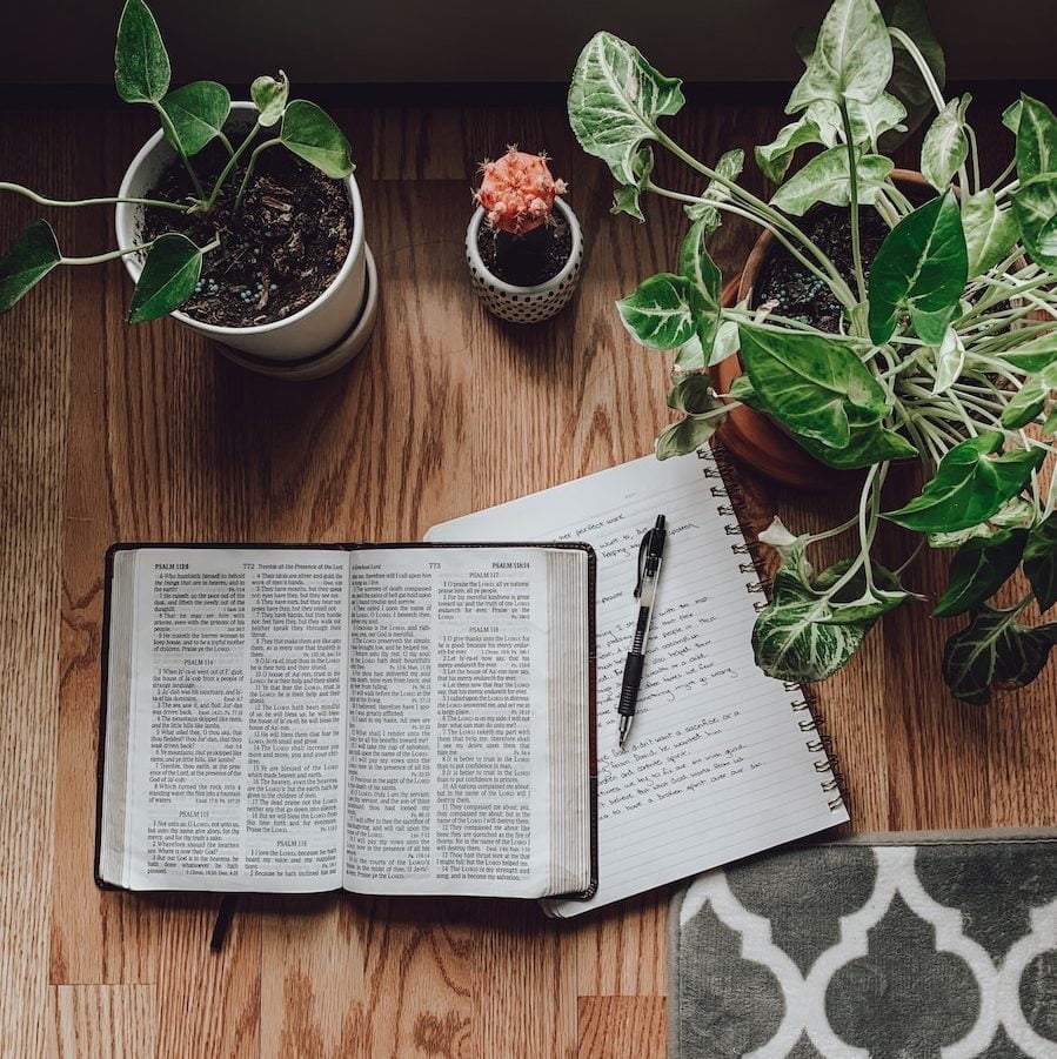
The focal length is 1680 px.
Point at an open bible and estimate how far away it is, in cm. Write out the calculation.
Pixel: (349, 721)
Edge pixels: (102, 721), (593, 721)
Apparent size = 593 - 102 = 491 px
Actual size ≈ 29.6 cm
Depth = focal length * actual size / apparent size = 1680 * 29.6 / 491 = 101.3 cm
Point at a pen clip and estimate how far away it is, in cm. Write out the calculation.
Pixel: (642, 562)
Edge pixels: (636, 598), (648, 530)
Apparent size = sqrt((648 - 636)^2 + (598 - 530)^2) = 69 px
Actual size ≈ 4.2 cm
Depth = focal length * actual size / apparent size = 1680 * 4.2 / 69 = 102.3 cm
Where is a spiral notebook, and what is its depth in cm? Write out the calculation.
Pixel: (694, 679)
Edge pixels: (623, 464), (729, 859)
Apparent size = sqrt((729 - 623)^2 + (859 - 464)^2) = 409 px
Actual size ≈ 24.7 cm
Depth = focal length * actual size / apparent size = 1680 * 24.7 / 409 = 101.5 cm
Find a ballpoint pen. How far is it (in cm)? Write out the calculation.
Pixel: (641, 623)
Edge pixels: (620, 748), (660, 515)
Apparent size = sqrt((660 - 620)^2 + (748 - 515)^2) = 236 px
Actual size ≈ 14.2 cm
Depth = focal length * actual size / apparent size = 1680 * 14.2 / 236 = 101.1 cm
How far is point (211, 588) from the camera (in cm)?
102.0
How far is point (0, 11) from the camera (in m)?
0.970
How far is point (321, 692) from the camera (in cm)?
101.8
